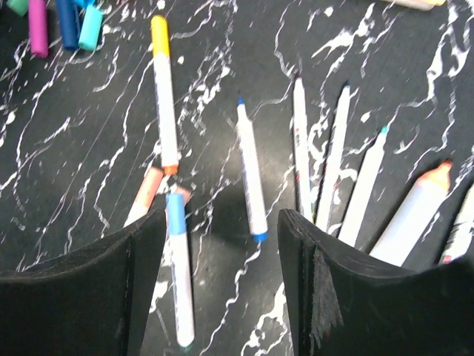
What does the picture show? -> It shows a gripper's two black fingers above a dark, white-veined surface scattered with pens and markers, many with white barrels and coloured ends.
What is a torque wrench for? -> A torque wrench is used to tighten a bolt or nut to a specific torque.
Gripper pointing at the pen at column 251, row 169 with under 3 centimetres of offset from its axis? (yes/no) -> No.
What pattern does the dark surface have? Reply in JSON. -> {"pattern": "white marble-like veins and small speckles"}
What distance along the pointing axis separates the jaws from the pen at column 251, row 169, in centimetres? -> Around 6.6 centimetres.
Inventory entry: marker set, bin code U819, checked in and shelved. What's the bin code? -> The bin code is U819.
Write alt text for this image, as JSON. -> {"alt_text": "Several pens and markers lying on a dark marbled surface, with two black gripper fingers at the bottom edge"}
